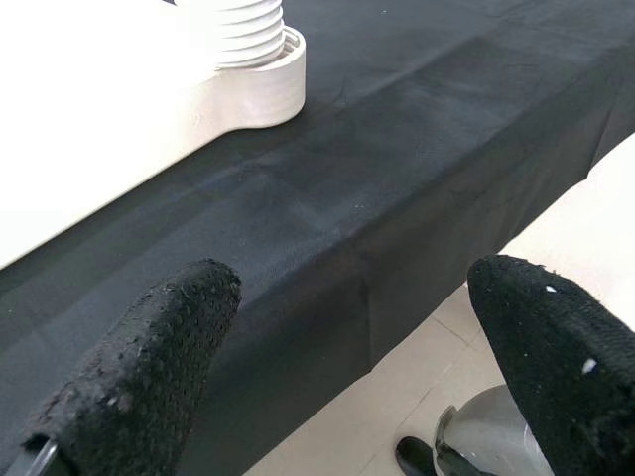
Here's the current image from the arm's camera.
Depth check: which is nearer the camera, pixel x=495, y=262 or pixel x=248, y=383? pixel x=495, y=262
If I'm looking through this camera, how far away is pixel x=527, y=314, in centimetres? 7.9
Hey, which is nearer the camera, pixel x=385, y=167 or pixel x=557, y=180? pixel x=385, y=167
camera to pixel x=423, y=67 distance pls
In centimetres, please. 31.5
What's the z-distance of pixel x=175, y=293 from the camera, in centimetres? 7.7
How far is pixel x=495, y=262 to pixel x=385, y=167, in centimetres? 15.6
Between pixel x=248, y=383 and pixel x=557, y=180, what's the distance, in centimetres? 30.7
